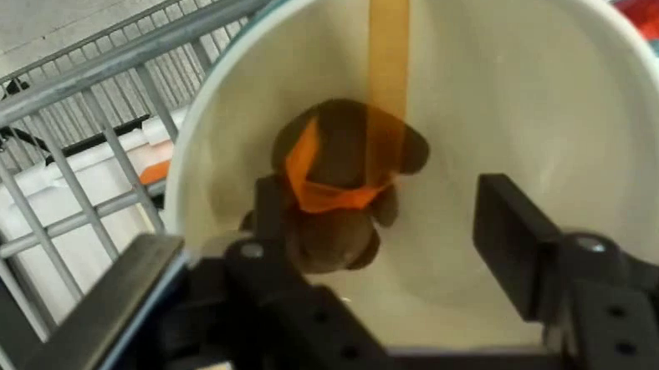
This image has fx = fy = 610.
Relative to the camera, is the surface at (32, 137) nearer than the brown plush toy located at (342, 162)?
no
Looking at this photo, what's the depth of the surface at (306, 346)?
approx. 8.9cm
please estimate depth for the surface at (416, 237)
approx. 20.5cm
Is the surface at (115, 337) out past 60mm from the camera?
yes
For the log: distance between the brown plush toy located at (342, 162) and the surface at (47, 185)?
approx. 57.9cm
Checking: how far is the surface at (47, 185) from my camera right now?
approx. 67.5cm
